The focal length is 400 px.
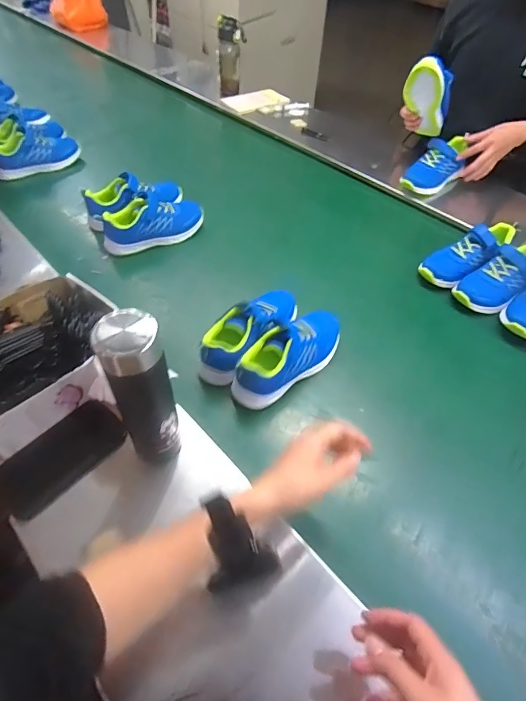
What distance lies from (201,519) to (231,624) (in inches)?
8.93

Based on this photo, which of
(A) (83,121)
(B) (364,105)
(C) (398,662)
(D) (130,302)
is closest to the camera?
(C) (398,662)

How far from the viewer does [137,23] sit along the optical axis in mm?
2083

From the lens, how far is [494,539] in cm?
49.1

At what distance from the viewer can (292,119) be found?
1.210m

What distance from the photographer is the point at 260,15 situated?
1.938 m

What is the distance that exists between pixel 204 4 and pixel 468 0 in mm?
1626

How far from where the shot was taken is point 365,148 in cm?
113.9

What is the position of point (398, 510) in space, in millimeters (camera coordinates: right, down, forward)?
(180, 212, 524)

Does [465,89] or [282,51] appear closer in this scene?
[465,89]

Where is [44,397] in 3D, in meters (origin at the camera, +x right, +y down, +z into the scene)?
(-0.272, 0.058, 0.492)

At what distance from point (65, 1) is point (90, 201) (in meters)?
1.331

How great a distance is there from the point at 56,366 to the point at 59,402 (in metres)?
0.047

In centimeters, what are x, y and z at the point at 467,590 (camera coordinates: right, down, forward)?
(24.2, 28.3, 46.7)

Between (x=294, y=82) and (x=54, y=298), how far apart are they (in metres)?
2.285

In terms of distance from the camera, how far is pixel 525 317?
0.692 meters

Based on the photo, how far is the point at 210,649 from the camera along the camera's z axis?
0.468 m

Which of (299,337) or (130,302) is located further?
(130,302)

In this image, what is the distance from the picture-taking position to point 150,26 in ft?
7.056

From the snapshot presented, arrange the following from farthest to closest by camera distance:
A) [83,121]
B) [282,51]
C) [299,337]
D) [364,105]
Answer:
[364,105] > [282,51] > [83,121] > [299,337]

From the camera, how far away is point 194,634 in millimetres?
472

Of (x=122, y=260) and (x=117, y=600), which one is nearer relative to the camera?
(x=117, y=600)

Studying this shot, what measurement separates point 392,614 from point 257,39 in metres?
2.409
